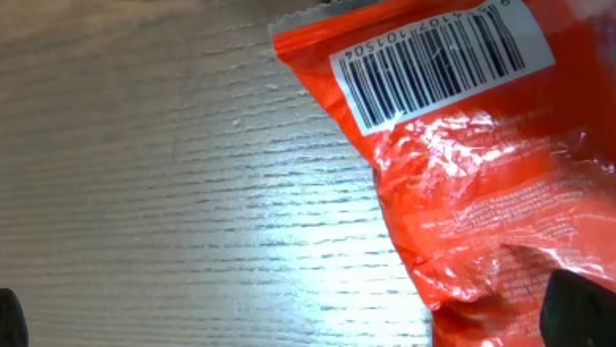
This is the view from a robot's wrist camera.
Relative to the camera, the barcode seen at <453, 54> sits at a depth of 4.4 inches.
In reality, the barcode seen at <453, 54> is 0.8 inches wide.
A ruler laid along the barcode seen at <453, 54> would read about 1.7 inches.
